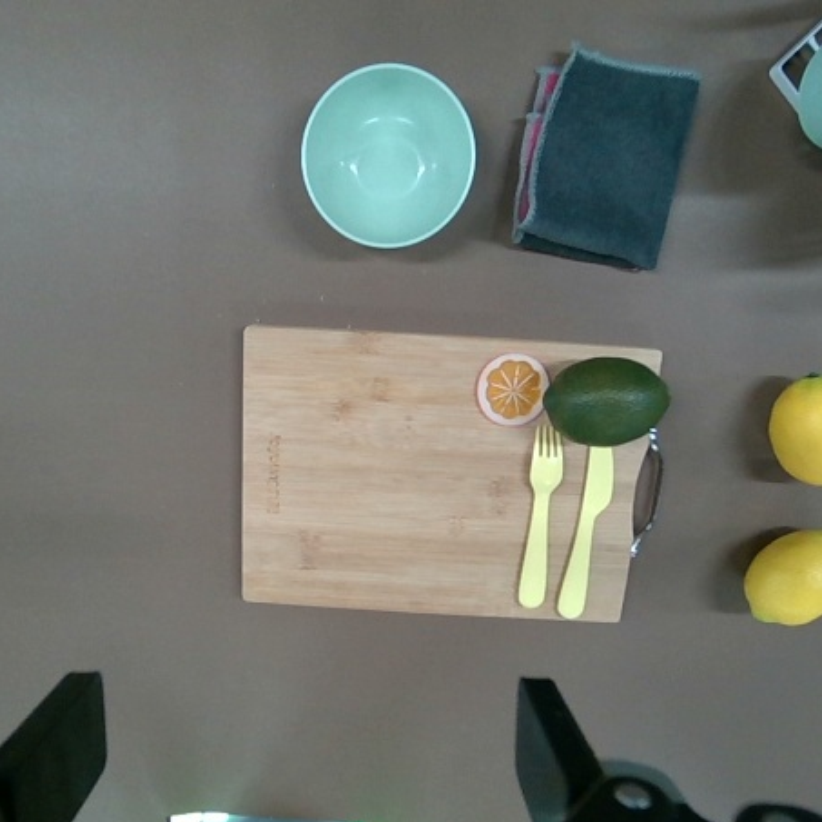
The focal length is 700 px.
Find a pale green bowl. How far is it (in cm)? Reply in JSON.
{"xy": [389, 155], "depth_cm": 51.5}
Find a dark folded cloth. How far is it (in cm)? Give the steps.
Location: (605, 158)
Edges: (522, 140), (677, 176)
Size in the image = sqrt((677 - 522)**2 + (176 - 140)**2) = 159 px
Actual size ~ 11.7 cm
Depth = focal length * actual size / size in the image = 700 * 11.7 / 159 = 51.5 cm
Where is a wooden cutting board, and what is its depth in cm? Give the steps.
Location: (396, 472)
Edges: (437, 611), (453, 338)
Size in the image = sqrt((453 - 437)**2 + (611 - 338)**2) = 273 px
Actual size ~ 23.5 cm
Depth = focal length * actual size / size in the image = 700 * 23.5 / 273 = 60.3 cm
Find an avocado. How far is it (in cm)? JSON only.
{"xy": [605, 401], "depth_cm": 49.7}
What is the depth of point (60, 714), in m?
0.129
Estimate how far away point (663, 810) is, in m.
0.101
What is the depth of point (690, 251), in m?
0.539
